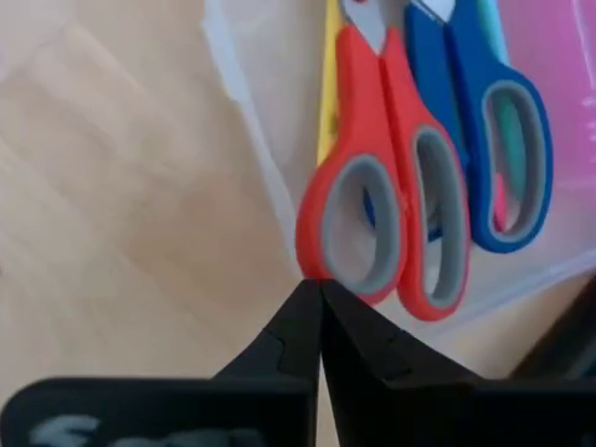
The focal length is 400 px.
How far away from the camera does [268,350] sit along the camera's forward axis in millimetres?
66

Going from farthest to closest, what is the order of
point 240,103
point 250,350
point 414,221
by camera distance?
point 240,103
point 414,221
point 250,350

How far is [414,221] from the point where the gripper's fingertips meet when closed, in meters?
0.04

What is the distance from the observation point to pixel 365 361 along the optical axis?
65mm

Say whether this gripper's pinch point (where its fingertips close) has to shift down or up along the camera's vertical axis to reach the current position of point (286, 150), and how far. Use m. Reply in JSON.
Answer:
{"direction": "up", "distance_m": 0.047}

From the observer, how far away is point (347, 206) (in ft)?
0.52

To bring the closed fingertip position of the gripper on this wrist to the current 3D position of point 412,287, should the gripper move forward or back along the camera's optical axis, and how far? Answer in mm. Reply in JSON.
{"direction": "forward", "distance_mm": 19}

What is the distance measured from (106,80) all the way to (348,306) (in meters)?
0.12

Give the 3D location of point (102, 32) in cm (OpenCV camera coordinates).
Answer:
(-6.9, -6.7, 13.7)

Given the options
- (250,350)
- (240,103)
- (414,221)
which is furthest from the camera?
(240,103)

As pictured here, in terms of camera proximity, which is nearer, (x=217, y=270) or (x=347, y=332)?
(x=347, y=332)

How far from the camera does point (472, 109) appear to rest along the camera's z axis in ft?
0.48

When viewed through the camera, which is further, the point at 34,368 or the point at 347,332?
the point at 34,368

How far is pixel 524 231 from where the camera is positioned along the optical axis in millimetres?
158

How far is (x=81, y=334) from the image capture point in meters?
0.14

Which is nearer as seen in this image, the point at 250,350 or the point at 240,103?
the point at 250,350

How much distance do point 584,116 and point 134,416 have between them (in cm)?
21.3

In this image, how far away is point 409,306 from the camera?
13.1 centimetres

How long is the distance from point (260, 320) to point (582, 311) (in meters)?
0.15

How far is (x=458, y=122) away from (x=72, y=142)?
0.14m

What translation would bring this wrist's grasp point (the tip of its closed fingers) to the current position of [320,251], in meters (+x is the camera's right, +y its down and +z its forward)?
(0.001, -0.011, 0.002)

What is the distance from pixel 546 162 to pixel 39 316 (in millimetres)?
198

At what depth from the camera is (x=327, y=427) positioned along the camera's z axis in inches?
6.66

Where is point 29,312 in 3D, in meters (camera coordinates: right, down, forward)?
(-0.095, 0.031, 0.136)

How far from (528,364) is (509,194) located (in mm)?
83

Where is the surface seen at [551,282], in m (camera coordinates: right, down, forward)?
(0.118, 0.027, 0.192)

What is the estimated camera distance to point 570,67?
0.587ft
